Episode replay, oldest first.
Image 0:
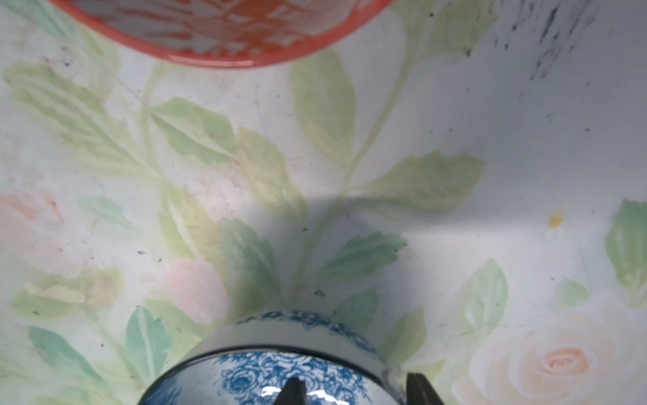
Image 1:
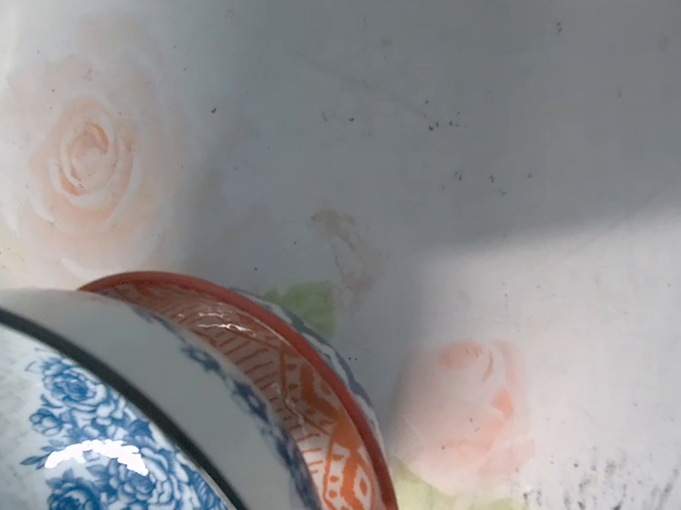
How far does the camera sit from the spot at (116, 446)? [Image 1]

13.2 cm.

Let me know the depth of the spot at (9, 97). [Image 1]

20.2 cm.

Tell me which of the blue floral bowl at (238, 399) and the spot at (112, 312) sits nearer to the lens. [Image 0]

The blue floral bowl at (238, 399).

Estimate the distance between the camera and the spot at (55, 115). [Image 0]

13.3 cm.

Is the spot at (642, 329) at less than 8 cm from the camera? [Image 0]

No.

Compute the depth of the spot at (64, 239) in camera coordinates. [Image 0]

15.1 cm.

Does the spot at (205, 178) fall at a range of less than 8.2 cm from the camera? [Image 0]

No.

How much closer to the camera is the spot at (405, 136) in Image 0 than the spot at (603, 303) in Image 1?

2.7 cm.

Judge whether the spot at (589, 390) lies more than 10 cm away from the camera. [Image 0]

Yes.

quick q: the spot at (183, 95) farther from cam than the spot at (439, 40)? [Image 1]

Yes.

